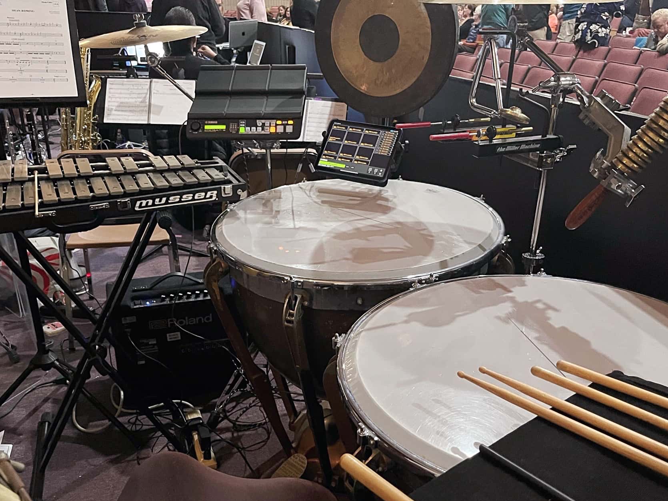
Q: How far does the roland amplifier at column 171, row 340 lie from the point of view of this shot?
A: Its depth is about 99 in.
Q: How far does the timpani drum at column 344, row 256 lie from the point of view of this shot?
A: Its depth is about 73 in.
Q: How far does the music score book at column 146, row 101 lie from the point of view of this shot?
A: Its depth is about 121 in.
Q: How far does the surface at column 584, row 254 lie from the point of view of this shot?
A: Its depth is about 87 in.
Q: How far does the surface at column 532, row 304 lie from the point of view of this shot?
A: Its depth is about 65 in.
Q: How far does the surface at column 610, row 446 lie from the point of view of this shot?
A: Its depth is about 43 in.
